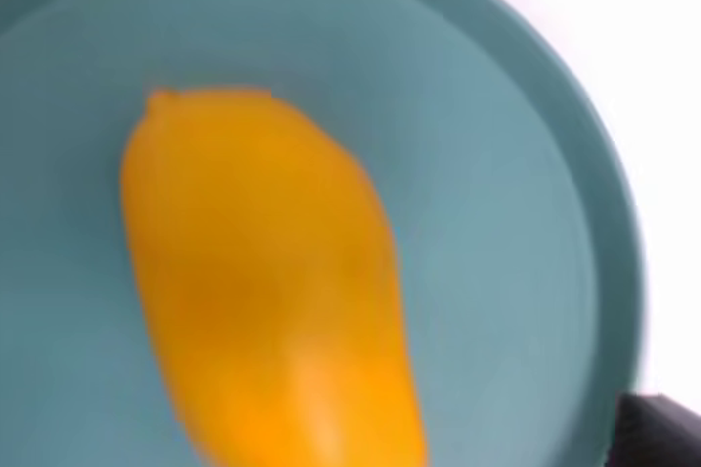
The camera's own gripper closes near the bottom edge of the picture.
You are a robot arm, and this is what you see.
With the gripper as reference, the plate at <513, 195> sits to the right.
Along the tool axis, the plate at <513, 195> sits beyond the tool tip by 13.2 cm.
Measured along the approach axis, the fingertips are short of the mango at <269, 298> by 6.6 cm.
